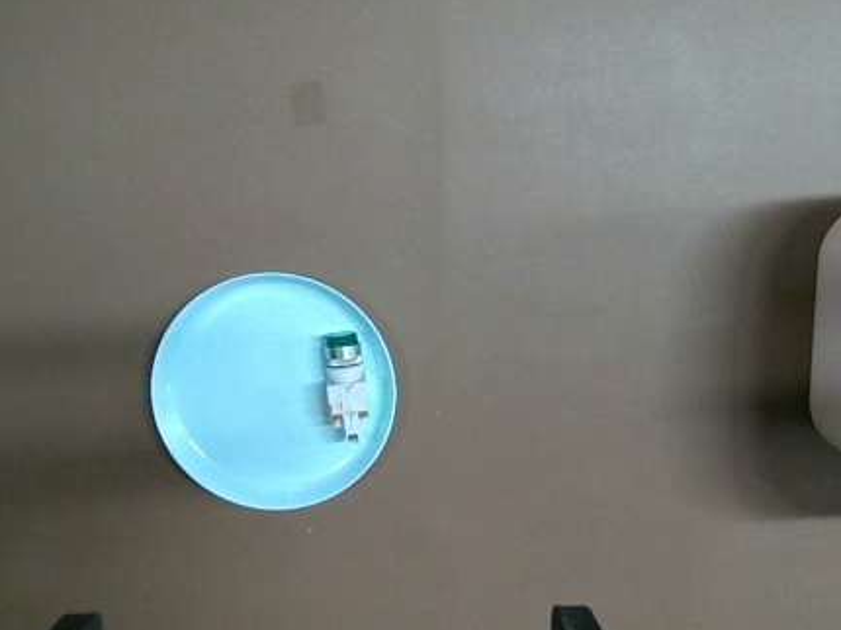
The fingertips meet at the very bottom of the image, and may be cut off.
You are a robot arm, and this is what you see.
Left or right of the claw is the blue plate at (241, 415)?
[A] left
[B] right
A
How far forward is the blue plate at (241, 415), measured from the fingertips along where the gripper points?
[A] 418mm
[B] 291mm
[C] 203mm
A
